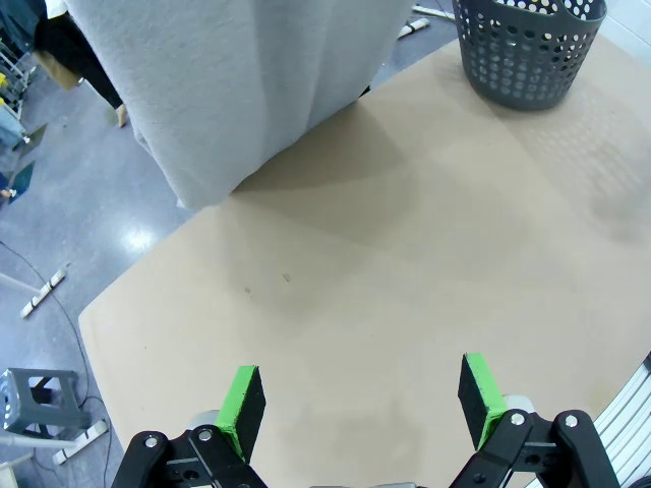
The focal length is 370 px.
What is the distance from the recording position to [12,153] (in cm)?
253.0

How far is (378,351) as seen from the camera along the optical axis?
1.397ft

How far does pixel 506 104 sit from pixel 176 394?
0.658 metres

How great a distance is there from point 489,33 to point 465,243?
0.925ft

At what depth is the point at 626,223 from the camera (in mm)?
395

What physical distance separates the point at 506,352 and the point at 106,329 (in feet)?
1.956

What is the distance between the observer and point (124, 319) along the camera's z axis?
0.528 meters

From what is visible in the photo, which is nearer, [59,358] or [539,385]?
[539,385]

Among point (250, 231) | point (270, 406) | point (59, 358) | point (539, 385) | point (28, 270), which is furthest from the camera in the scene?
point (28, 270)

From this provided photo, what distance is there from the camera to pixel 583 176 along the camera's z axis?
43.6 centimetres

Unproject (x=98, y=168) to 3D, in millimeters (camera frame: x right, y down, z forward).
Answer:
(-1420, -504, 1984)

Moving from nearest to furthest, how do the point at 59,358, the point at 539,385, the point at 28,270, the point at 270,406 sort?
the point at 539,385, the point at 270,406, the point at 59,358, the point at 28,270

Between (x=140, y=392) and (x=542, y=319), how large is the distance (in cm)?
56.3

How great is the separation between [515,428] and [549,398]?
370mm

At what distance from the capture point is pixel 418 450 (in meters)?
0.370

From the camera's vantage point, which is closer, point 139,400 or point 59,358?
point 139,400

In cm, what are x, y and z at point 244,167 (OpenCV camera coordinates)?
(-10.6, -10.9, 48.2)

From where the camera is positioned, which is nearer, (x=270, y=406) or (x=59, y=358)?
(x=270, y=406)

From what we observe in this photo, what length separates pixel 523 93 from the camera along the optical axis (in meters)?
0.452

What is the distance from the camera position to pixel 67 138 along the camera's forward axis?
2244mm

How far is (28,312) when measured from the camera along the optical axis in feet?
5.605

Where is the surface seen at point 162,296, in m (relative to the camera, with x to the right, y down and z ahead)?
(-0.248, 0.074, 0.526)

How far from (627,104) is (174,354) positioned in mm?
860
